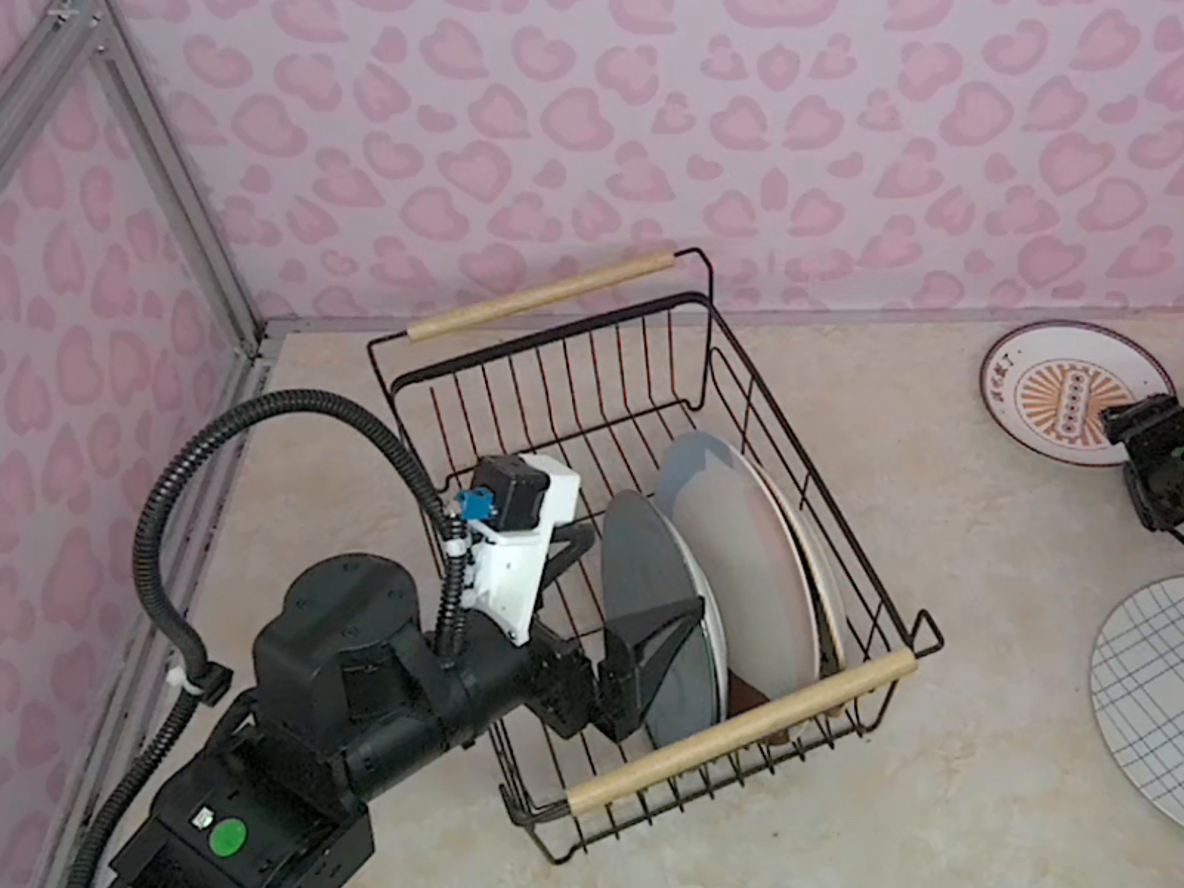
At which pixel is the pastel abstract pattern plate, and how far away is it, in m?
(757, 537), 0.807 m
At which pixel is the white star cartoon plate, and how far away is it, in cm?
(810, 569), 78.5 cm
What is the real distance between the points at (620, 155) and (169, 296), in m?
0.479
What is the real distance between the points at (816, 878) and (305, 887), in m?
0.482
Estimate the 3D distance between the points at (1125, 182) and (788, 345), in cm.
38.5
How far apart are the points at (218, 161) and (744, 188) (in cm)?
52.5
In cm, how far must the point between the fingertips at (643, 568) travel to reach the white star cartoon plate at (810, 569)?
17.3
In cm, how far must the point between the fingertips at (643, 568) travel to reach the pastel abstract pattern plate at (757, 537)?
17.0
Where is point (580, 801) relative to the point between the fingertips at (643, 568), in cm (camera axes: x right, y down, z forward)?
-4.2, 15.2, 4.0
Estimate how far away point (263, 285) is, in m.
1.225
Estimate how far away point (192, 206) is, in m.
1.117
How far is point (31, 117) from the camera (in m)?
0.840
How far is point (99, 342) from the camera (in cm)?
100.5
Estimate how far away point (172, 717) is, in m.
0.531
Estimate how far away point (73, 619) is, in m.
0.962
